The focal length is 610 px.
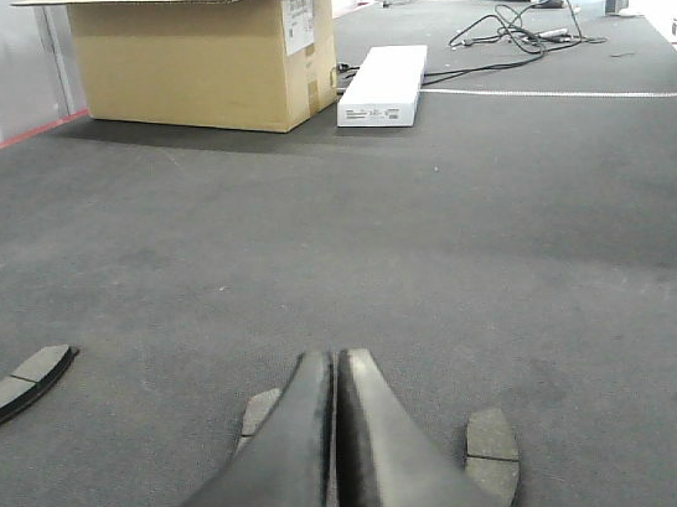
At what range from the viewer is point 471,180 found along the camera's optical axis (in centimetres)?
86.6

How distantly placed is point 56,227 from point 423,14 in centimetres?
226.6

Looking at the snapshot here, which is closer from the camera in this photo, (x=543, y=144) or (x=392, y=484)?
(x=392, y=484)

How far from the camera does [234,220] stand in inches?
30.86

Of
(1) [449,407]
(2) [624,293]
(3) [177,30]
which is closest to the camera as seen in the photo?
(1) [449,407]

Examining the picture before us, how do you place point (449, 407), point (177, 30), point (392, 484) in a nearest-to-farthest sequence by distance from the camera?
point (392, 484) → point (449, 407) → point (177, 30)

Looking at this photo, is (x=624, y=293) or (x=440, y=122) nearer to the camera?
(x=624, y=293)

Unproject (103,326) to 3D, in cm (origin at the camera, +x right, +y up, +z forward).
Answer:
(-22.2, -6.9, 58.0)

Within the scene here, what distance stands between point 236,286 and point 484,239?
0.28 metres

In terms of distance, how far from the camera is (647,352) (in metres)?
0.51

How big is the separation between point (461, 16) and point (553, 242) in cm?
205.5

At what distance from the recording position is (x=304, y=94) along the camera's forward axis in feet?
3.78

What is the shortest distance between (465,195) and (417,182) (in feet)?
0.25

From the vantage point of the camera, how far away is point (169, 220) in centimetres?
79.5

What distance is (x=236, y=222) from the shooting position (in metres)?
0.78

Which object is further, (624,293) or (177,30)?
(177,30)

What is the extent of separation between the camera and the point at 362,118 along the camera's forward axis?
3.665 feet

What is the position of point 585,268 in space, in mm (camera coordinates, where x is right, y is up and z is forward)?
(252, -15, 631)

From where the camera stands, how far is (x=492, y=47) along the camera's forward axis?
176.9 centimetres

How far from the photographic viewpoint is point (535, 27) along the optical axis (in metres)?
2.08

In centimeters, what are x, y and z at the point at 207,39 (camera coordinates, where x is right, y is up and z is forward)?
(-23.1, 37.9, 107.5)

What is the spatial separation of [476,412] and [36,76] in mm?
1199

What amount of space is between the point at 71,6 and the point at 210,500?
1271 millimetres
